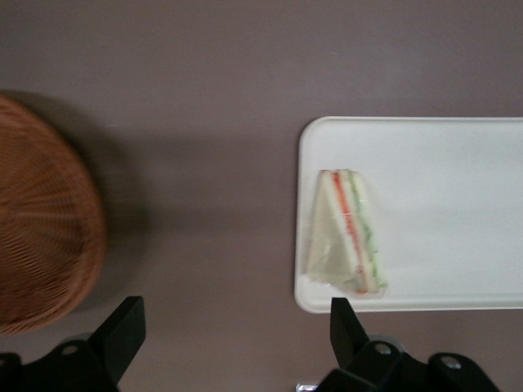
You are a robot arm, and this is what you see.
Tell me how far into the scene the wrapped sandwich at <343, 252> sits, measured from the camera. 35.6 cm
